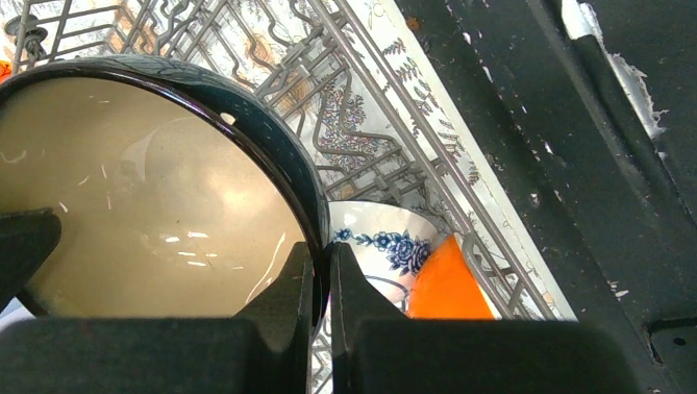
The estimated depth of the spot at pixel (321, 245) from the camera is 5.0 inches.
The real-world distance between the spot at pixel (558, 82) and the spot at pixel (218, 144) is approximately 7.7 inches.
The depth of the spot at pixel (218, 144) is 6.8 inches.
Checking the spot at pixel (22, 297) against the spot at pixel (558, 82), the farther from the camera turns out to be the spot at pixel (558, 82).
